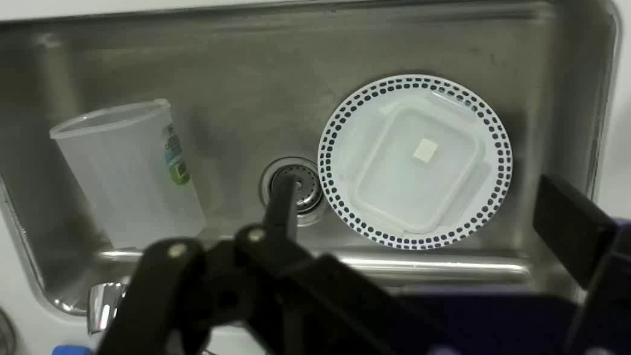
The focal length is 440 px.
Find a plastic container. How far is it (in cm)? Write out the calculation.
Position in the image: (133, 183)
Edges: (83, 192), (183, 161)
Span in pixels = √((183 − 83)² + (192 − 161)²) = 105 px
Physical span ≈ 15.7 cm
Distance from the camera = focal length × physical span ÷ span in pixels = 440 × 15.7 ÷ 105 = 65.8 cm
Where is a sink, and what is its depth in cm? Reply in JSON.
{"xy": [214, 68], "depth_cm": 62.3}
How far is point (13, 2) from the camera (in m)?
0.474
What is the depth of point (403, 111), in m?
0.593
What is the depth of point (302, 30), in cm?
58.3
